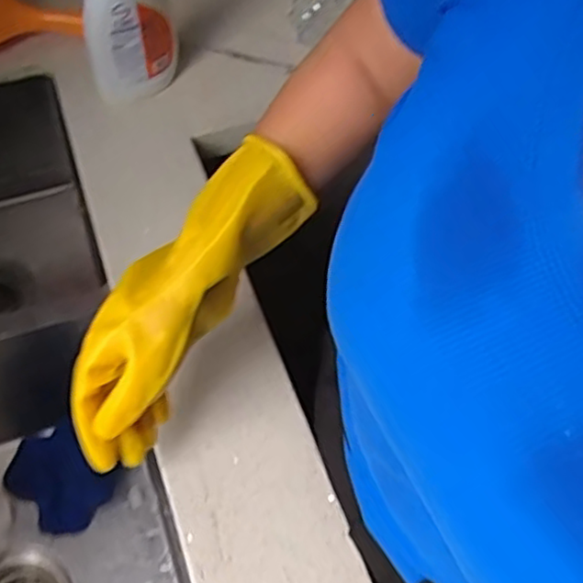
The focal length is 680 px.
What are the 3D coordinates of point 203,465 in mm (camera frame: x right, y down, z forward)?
(-69, 136, 531)

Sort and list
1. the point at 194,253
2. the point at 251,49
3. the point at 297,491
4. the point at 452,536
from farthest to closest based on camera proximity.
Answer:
the point at 251,49
the point at 297,491
the point at 194,253
the point at 452,536

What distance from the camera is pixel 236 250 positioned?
441 millimetres

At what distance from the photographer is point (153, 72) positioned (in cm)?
71.4

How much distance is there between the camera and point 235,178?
43.9 centimetres

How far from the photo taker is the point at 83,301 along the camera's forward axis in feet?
2.063

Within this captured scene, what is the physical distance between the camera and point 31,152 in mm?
893

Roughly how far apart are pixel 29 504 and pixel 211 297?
40.9cm

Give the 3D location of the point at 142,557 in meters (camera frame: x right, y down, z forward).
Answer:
(-0.152, 0.270, 0.693)

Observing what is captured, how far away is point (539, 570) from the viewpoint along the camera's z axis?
22.1 centimetres

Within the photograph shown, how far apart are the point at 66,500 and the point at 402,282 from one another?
1.906ft

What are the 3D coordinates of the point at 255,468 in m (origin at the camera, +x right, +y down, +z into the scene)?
(-0.028, 0.138, 0.536)

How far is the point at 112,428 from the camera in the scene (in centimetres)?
45.3

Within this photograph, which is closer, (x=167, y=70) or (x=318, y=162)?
(x=318, y=162)

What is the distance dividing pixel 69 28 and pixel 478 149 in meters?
0.653

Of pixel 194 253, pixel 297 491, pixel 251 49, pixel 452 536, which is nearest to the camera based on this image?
pixel 452 536

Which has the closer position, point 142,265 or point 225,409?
point 142,265

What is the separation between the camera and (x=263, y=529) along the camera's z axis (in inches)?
20.00

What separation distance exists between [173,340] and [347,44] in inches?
8.63

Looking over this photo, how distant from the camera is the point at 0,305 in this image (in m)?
0.864

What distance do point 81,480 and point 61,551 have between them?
0.233 ft

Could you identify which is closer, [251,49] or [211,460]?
[211,460]

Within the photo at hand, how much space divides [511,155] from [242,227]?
227 millimetres
